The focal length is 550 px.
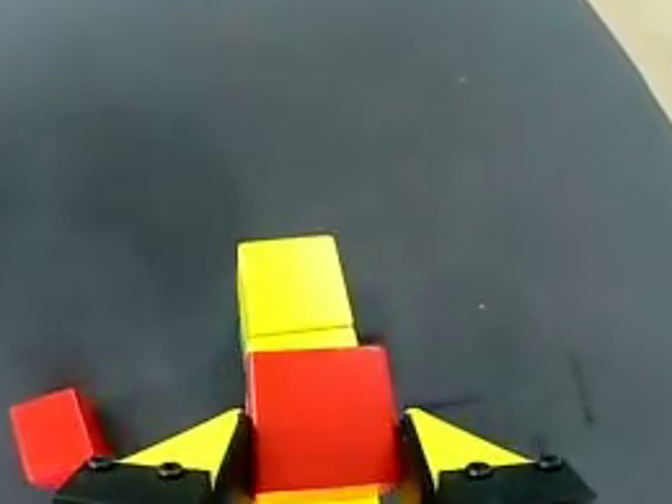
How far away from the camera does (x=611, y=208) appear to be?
1.048 ft

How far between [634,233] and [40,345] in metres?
0.341

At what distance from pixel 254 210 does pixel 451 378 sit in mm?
129

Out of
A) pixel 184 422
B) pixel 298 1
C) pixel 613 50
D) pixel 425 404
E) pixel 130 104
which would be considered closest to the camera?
pixel 184 422

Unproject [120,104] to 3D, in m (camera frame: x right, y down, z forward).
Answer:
(-0.130, -0.087, 0.302)

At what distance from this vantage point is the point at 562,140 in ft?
1.130

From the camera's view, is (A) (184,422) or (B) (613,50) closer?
(A) (184,422)

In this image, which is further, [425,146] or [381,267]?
[425,146]

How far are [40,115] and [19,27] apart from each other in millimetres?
105

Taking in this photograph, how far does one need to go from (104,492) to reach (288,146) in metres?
0.253

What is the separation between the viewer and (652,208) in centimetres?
32.7

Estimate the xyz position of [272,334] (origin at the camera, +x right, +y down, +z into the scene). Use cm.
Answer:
(-1.8, 2.3, 15.1)

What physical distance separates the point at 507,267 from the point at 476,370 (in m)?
0.064

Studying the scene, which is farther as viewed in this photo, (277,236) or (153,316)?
(277,236)

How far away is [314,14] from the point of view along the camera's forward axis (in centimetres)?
37.5

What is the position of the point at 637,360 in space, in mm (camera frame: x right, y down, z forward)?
(165, 62, 265)

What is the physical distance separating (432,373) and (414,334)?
0.069ft

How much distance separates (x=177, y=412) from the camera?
8.64 inches

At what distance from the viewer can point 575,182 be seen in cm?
32.6

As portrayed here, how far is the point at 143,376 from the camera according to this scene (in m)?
0.225

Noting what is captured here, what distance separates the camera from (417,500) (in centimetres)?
8.8

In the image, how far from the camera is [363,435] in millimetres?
104

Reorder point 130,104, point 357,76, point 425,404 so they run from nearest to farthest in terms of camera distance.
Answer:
point 425,404 → point 130,104 → point 357,76
